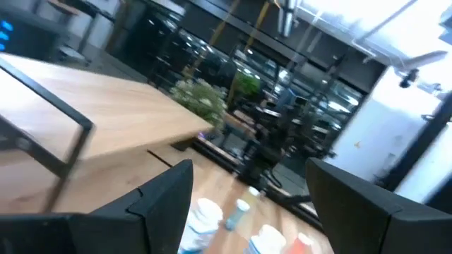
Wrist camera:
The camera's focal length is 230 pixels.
How should the gripper move sideways to get away from the white bottle @ x=267, y=243: to the left or to the right?

left

Is the Euclidean distance from the gripper fingertips to the small bottle @ x=242, y=208 greater than 0.3m? Reply YES or NO.

YES

Should the gripper go up or down in the frame to retreat from the white bottle @ x=267, y=243?

up

